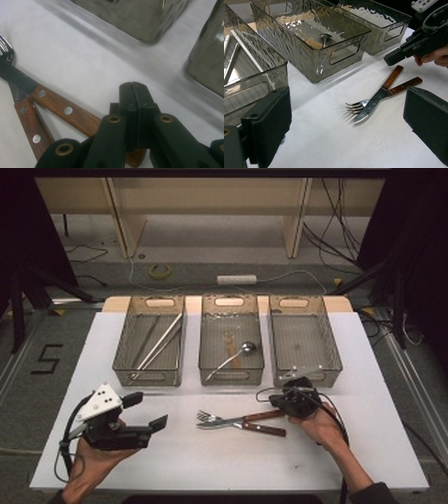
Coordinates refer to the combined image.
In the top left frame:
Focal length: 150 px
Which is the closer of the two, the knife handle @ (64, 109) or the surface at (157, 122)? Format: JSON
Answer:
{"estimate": "surface at (157, 122)"}
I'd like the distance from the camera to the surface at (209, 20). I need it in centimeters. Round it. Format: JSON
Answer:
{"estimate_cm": 8}
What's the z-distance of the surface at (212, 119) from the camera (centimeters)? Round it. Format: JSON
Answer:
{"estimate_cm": 11}
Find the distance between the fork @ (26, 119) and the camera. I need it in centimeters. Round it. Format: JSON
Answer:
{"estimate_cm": 12}
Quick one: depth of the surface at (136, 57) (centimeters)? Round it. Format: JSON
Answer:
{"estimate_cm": 14}
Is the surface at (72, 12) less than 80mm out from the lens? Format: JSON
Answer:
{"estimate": false}
